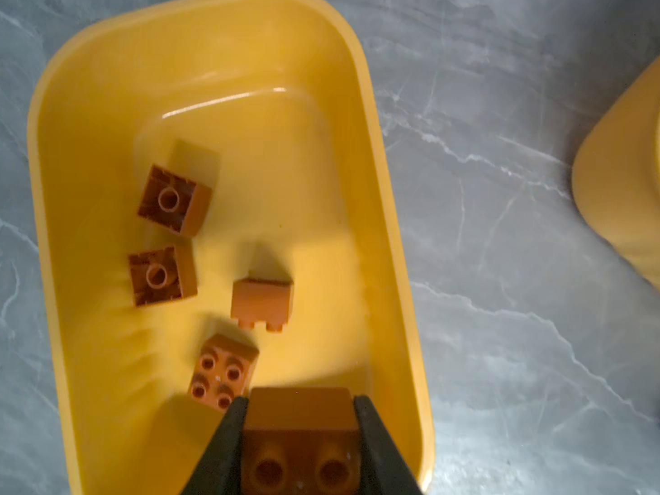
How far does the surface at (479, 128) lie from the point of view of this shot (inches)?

roughly 8.0 inches

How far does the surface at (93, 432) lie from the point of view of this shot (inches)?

roughly 5.5 inches

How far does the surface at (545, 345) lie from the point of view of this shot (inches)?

roughly 7.9 inches

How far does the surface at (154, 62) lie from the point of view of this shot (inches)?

roughly 6.2 inches

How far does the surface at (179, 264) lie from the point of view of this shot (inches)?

roughly 6.8 inches

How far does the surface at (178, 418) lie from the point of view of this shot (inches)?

roughly 7.5 inches

